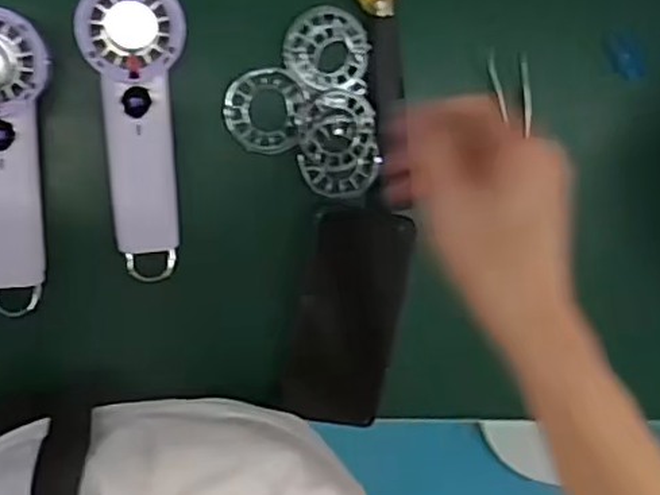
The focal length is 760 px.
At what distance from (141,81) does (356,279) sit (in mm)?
424

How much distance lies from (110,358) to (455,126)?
0.32 m

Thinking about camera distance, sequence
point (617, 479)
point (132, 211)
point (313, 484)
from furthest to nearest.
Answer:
point (132, 211) → point (313, 484) → point (617, 479)

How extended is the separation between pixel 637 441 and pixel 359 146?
0.28 metres

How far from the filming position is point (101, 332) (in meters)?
0.56

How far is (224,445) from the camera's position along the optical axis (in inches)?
15.08

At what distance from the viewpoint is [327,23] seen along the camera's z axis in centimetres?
52.8

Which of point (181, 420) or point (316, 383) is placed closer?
point (181, 420)

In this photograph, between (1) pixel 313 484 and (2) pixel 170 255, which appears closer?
(1) pixel 313 484

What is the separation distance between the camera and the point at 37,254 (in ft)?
1.61

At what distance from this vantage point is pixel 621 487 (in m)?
0.34

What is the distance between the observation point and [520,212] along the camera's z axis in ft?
1.20

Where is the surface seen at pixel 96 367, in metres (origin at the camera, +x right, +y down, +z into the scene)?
(-0.174, 0.090, 0.555)

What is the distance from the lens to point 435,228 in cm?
38.3

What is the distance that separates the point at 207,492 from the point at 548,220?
8.07 inches

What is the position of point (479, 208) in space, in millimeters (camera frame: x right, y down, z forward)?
(70, -18, 372)

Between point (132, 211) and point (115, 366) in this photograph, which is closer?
point (132, 211)

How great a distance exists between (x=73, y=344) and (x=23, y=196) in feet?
0.42

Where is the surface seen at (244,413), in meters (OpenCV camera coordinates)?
(-0.048, 0.093, 0.427)

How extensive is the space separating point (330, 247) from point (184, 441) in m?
0.47

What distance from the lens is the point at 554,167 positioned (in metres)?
0.37

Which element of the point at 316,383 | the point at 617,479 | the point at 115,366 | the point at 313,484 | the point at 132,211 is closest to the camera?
the point at 617,479

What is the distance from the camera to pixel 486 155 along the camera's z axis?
0.38 m
